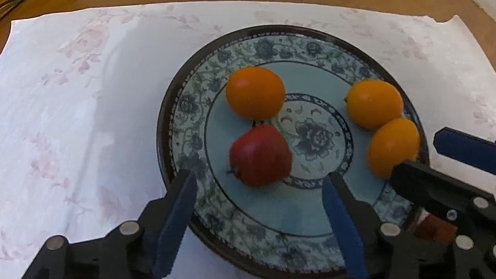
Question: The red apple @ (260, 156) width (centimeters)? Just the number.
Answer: 3.1

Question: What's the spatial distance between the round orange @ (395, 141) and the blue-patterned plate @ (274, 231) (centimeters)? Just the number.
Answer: 8.8

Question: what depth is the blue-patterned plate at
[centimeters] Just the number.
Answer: 13.0

